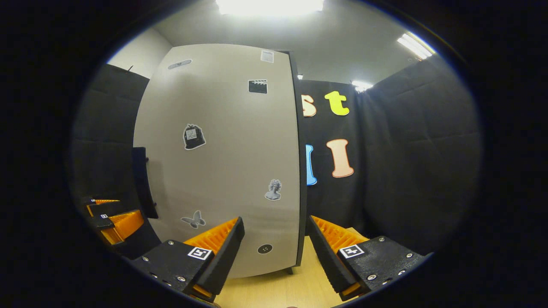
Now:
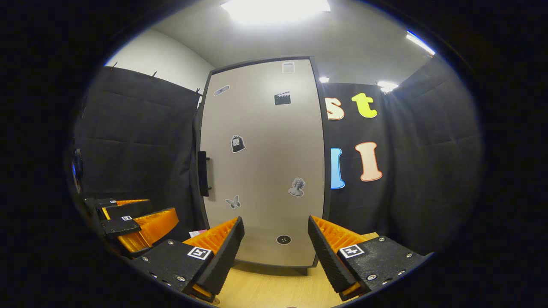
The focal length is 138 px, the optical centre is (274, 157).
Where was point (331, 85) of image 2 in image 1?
[304, 82]
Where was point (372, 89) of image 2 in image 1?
[346, 88]
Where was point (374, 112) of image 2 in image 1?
[346, 110]
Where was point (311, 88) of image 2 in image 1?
[289, 81]
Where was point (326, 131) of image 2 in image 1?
[301, 127]
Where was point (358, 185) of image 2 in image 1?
[330, 182]
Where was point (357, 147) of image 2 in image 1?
[328, 144]
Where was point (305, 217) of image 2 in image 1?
[282, 218]
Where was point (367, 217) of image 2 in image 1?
[341, 213]
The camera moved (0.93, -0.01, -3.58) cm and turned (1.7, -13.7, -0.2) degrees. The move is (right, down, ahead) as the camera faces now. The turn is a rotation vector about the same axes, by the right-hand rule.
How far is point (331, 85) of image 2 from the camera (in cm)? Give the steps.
Same point in image 1: (304, 82)
Lens distortion: too large to triangulate
Depth by eye ≈ 114.5 cm
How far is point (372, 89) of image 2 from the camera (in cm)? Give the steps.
Same point in image 1: (346, 88)
Lens distortion: too large to triangulate
Depth by eye ≈ 100.1 cm
